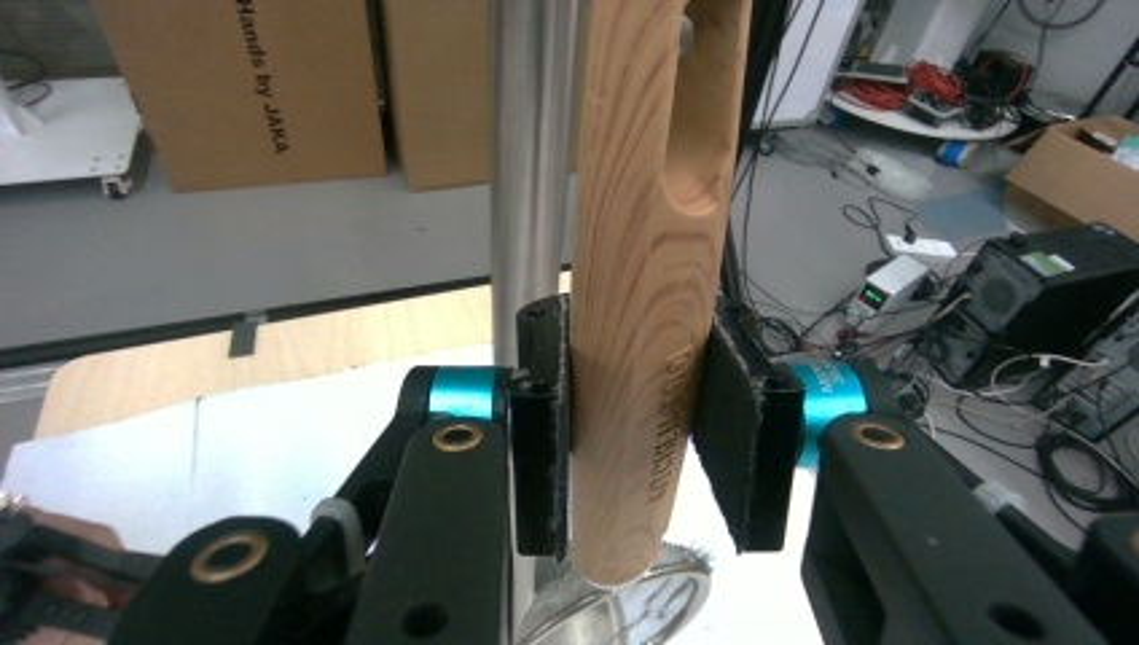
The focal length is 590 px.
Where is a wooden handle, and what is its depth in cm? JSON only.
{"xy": [662, 92], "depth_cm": 7.2}
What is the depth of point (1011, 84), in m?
2.48
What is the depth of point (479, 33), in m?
1.60
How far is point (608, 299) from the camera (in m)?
0.09
